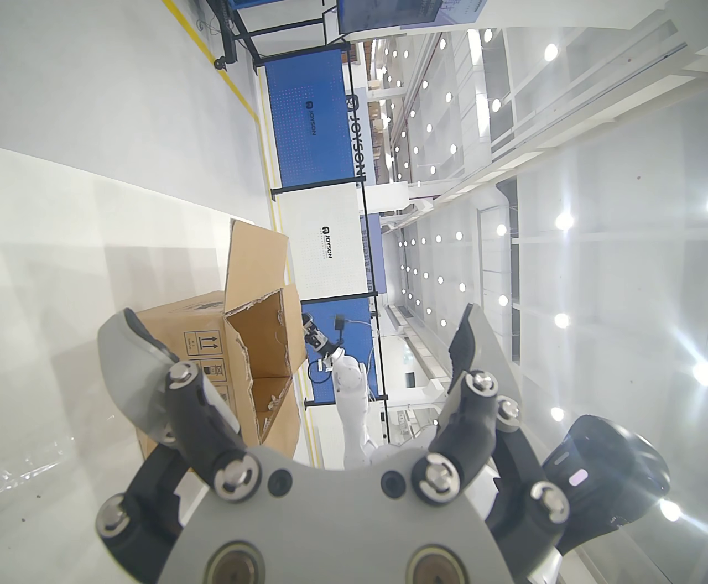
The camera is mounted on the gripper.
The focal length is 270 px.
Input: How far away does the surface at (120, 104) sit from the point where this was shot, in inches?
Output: 42.8 inches
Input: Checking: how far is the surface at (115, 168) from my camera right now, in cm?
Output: 106.1 centimeters
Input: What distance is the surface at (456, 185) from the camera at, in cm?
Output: 505.8 centimeters
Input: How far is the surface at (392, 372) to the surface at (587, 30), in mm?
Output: 6326 millimeters
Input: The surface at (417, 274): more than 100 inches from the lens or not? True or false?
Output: true
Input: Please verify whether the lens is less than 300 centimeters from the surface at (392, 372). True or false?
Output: false
